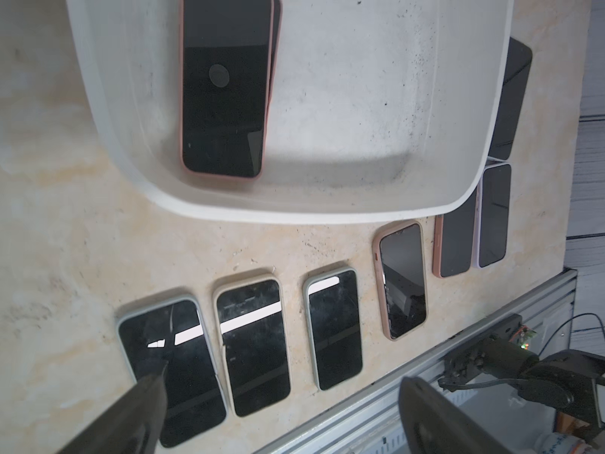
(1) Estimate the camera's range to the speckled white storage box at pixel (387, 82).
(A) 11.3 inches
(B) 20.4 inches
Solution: (A) 11.3 inches
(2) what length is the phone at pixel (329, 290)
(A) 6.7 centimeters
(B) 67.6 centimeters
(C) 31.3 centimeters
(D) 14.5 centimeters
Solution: (D) 14.5 centimeters
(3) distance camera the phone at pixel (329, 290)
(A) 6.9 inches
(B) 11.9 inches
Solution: (B) 11.9 inches
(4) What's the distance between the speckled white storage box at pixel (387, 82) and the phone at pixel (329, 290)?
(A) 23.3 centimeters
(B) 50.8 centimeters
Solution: (A) 23.3 centimeters
